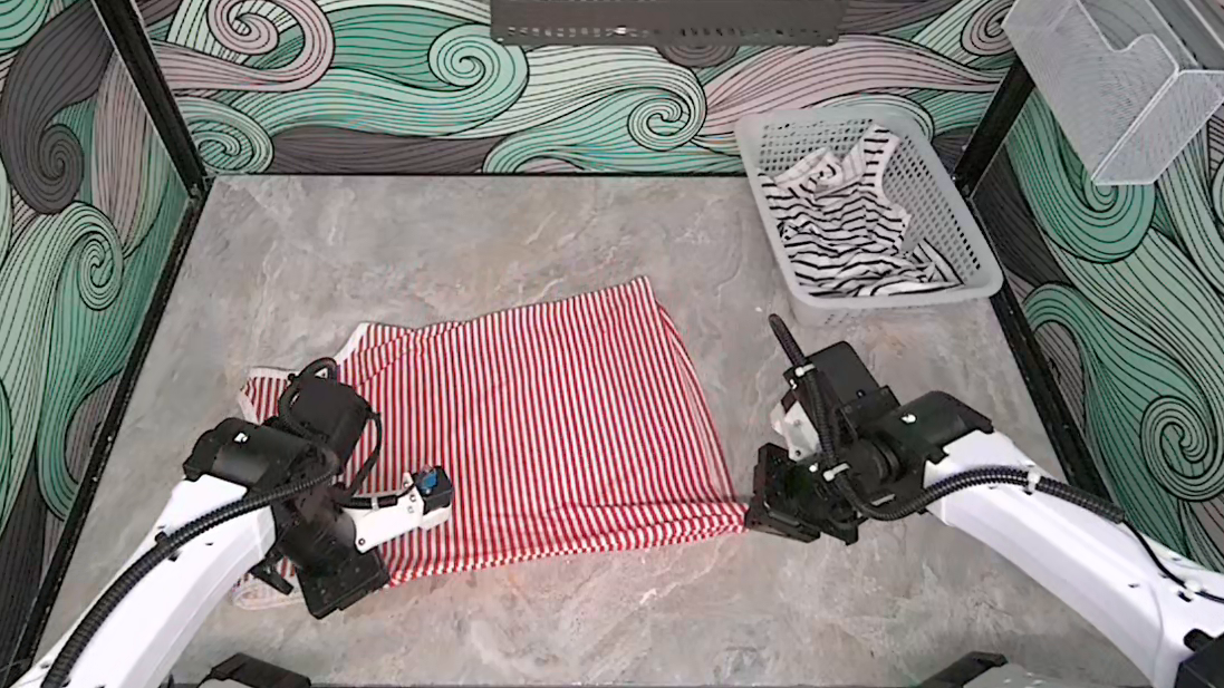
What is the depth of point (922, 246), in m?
1.095
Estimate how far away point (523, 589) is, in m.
0.850
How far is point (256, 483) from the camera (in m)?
0.541
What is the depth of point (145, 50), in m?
1.078
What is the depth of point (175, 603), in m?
0.474
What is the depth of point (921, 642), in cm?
82.1
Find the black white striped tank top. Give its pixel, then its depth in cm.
(844, 232), 113.3 cm
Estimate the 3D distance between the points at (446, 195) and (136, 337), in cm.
46.9
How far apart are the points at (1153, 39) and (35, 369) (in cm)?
119.6
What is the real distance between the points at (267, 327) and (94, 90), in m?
0.364
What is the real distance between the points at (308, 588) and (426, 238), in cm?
57.0
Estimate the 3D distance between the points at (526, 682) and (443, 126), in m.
0.746
